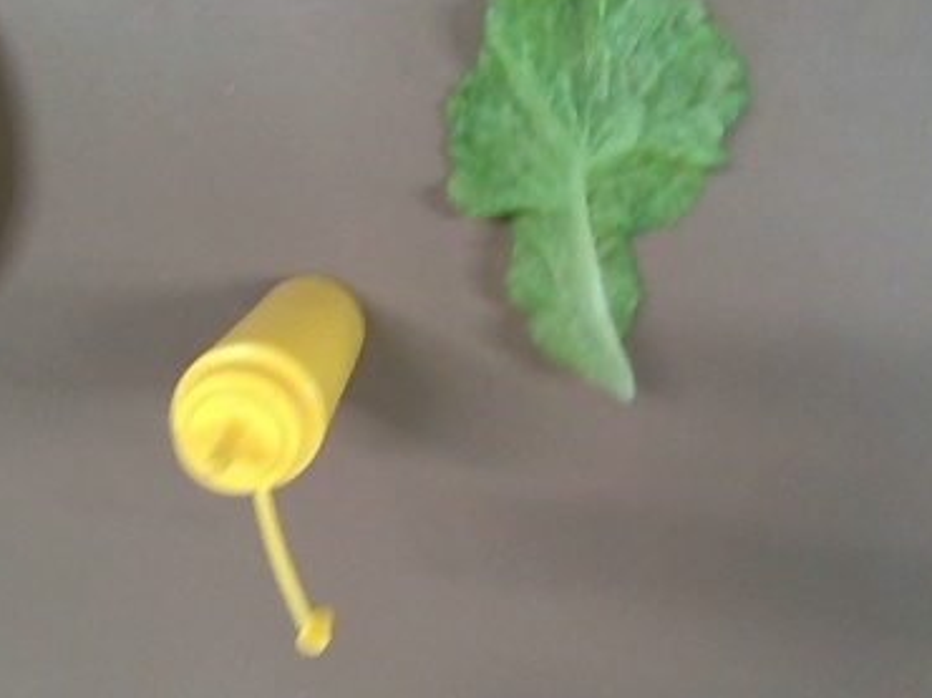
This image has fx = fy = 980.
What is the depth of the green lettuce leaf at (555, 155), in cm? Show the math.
Physical span ~ 10.8 cm
Endpoints: (449, 113), (688, 207)
Apparent span = sqrt((688 - 449)**2 + (207 - 113)**2) = 257 px
Distance = focal length * physical span / apparent span = 980 * 10.8 / 257 = 41.2 cm
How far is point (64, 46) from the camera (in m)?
0.404
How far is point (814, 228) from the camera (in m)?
0.416
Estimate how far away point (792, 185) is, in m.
0.411
